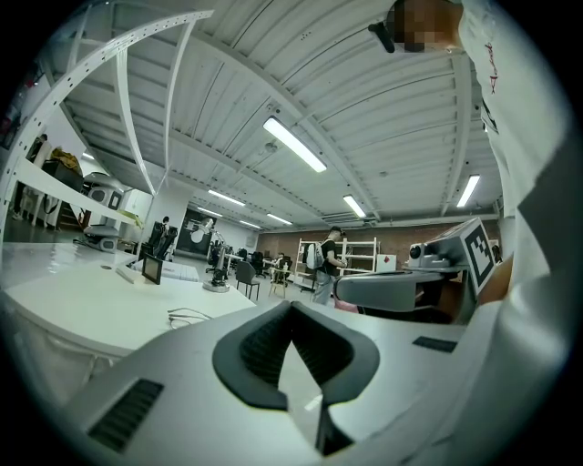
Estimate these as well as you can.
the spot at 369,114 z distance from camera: 1.31 m
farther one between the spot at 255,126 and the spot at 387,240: the spot at 387,240
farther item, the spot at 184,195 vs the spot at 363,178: the spot at 184,195
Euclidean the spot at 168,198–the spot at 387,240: 7.43 m
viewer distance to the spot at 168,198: 3.76 m
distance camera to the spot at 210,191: 3.52 m
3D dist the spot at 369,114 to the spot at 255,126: 1.68 m
